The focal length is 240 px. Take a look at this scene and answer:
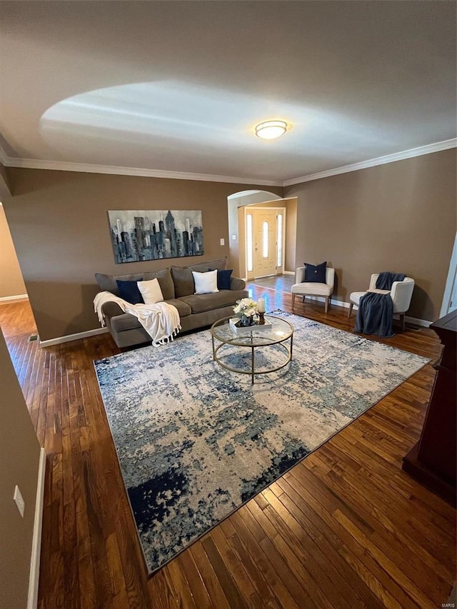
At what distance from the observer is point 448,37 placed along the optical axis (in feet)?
4.30

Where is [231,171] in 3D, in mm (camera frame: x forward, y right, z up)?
(4227, 56, 2316)

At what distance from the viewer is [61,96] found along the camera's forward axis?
5.60 feet

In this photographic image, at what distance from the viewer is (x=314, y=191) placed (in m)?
4.80

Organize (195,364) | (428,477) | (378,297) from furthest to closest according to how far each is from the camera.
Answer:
(378,297) > (195,364) > (428,477)

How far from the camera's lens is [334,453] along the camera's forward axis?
66.1 inches

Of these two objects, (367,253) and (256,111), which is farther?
(367,253)

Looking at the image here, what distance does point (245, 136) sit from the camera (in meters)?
2.57

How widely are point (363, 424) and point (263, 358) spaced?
1.24 m

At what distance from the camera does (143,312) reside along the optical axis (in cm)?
324

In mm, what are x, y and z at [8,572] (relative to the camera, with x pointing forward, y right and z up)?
(882, -802, -975)

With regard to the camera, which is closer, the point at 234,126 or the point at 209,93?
the point at 209,93

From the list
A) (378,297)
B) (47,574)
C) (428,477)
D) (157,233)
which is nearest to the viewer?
(47,574)

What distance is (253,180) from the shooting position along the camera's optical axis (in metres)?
5.00

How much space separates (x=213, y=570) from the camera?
112 cm

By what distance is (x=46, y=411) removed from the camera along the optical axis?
2.25 metres

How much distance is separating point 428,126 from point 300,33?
2.24 metres

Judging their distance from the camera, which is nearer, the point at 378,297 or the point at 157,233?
the point at 378,297

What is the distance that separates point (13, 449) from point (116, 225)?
3.30m

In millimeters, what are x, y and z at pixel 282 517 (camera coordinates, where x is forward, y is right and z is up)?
(1314, 292, -1158)

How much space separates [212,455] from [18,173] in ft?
12.9

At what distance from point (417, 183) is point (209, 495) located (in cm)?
452

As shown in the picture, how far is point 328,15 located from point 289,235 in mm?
6985
